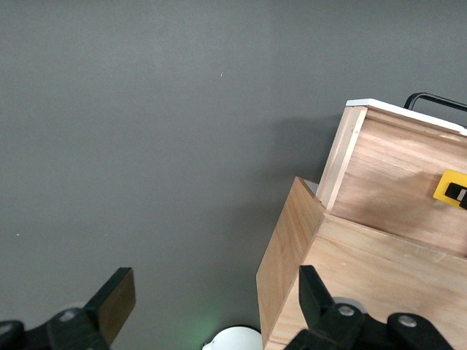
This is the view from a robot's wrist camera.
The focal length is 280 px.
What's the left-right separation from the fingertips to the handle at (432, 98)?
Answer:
right: 30.4 cm
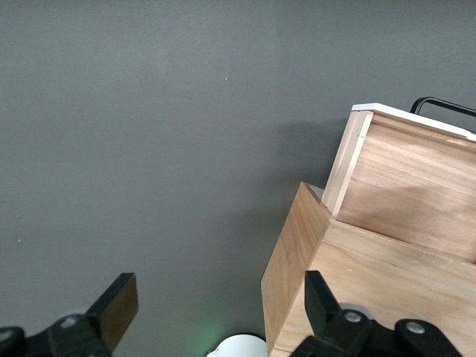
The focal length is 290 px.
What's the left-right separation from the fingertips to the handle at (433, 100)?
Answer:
right: 29.6 cm
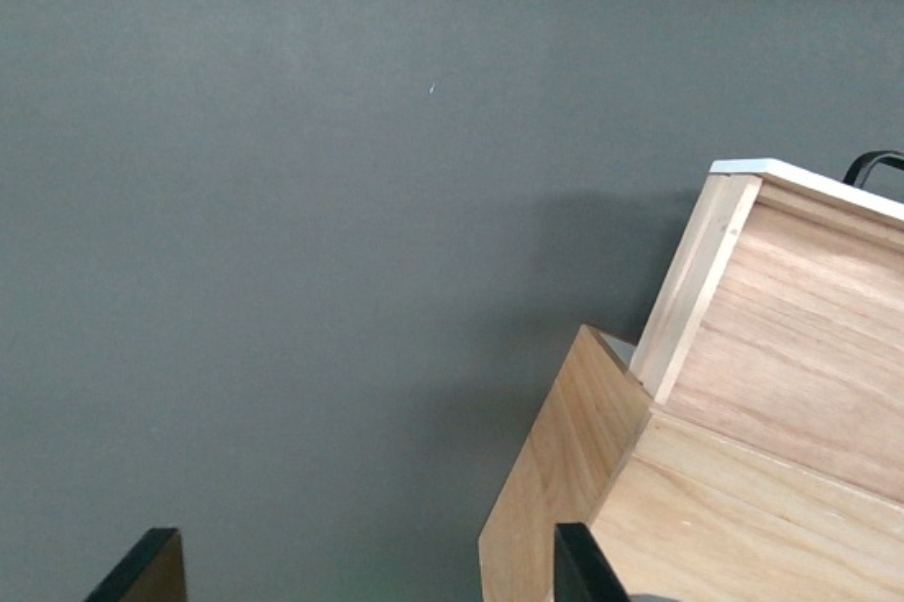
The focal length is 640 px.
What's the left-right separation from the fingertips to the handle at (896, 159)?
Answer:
right: 32.9 cm
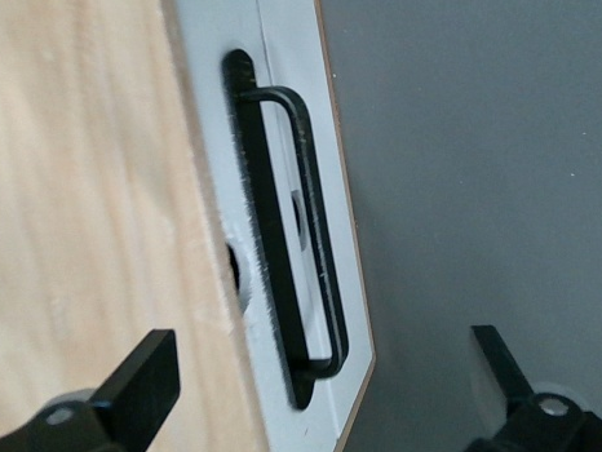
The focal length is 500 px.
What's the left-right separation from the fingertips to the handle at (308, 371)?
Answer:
left: 1.8 cm
